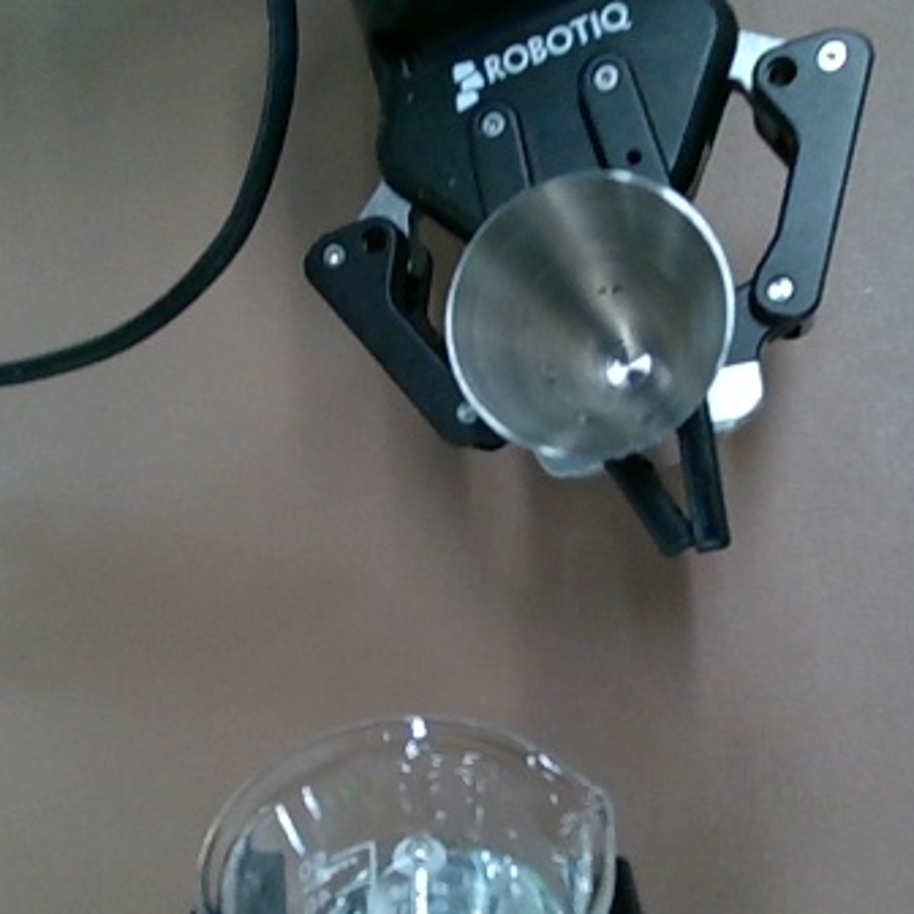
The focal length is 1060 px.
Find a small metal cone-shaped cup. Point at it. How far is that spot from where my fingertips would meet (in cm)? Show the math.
Where the fingertips would meet: pixel (432, 912), depth ≈ 16.4 cm
Small metal cone-shaped cup: pixel (588, 300), depth ≈ 18.9 cm
Ahead = object depth − fingertip depth = 18.9 − 16.4 = 2.5 cm
Right of the fingertips ≈ 2.6 cm
Down from the fingertips ≈ -10.1 cm
Distance = √(ahead² + right² + down²) = √(2.5² + 2.6² + (-10.1)²) = 10.7 cm
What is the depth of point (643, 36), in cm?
19.8
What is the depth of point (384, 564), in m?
0.354
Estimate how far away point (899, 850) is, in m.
0.305
